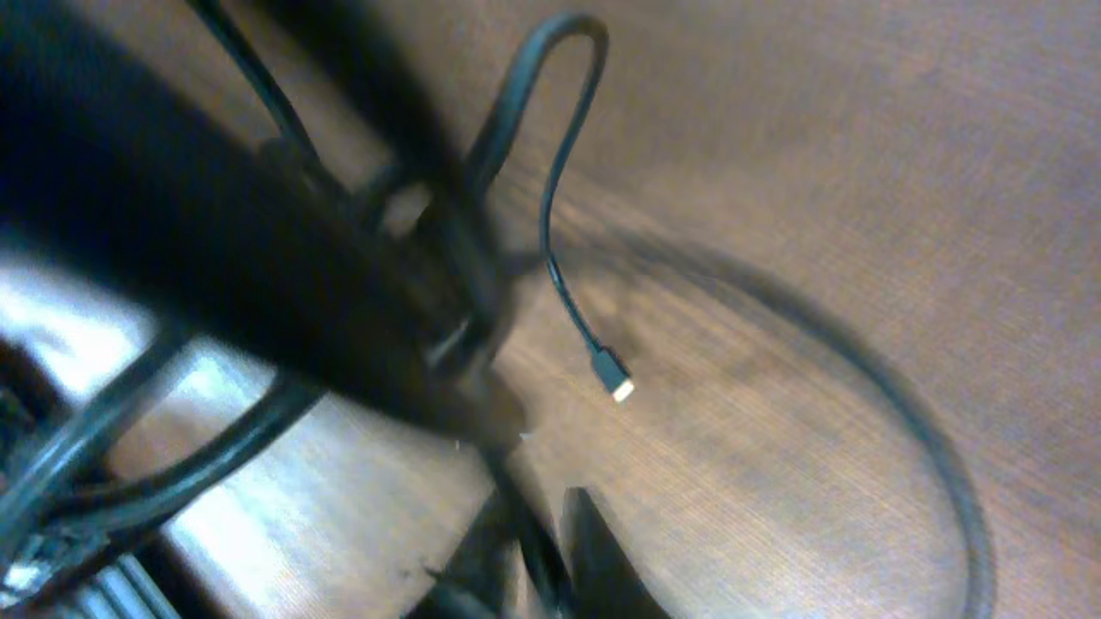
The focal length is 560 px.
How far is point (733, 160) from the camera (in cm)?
31.3
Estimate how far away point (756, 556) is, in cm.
27.1
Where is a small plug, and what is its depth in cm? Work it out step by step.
Position in the image: (609, 368)
Endpoints: (598, 352), (627, 395)
Span in the image = sqrt((627 - 598)^2 + (395 - 352)^2) = 52 px
True span: about 2.8 cm
Depth = focal length * true span / span in the image = 560 * 2.8 / 52 = 30.2 cm
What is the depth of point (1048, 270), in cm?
25.9
